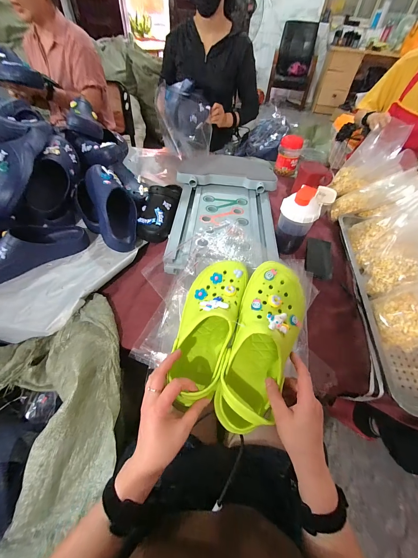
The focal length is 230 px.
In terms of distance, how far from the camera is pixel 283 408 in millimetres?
346

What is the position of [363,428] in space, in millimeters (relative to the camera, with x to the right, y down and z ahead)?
(685, 662, 1010)

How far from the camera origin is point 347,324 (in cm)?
54.9

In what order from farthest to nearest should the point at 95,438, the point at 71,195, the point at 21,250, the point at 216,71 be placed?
the point at 216,71, the point at 71,195, the point at 21,250, the point at 95,438

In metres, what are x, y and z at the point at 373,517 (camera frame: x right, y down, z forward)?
(0.640, 0.927, 0.887)

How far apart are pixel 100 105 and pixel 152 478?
1.668 meters

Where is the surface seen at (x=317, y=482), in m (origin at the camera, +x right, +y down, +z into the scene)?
(0.144, 0.272, 0.305)

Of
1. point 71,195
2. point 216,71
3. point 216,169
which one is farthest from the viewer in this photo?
point 216,71

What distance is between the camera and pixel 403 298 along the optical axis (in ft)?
1.633

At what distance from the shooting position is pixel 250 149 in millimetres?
1155

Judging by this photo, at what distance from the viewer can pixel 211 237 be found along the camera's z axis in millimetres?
580

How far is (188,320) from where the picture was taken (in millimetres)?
434

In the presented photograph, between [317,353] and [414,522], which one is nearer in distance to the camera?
[317,353]

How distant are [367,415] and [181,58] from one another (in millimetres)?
1842

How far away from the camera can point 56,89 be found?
1131mm

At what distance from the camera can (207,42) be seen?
1.015 metres

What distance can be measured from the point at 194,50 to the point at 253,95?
1.127ft

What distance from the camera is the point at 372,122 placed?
42.15 inches

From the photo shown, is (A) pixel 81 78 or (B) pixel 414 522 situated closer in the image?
(B) pixel 414 522

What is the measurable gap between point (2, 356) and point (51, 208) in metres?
0.422

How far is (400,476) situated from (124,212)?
1505 millimetres

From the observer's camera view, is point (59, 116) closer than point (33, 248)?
No

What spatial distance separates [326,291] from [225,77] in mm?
1156
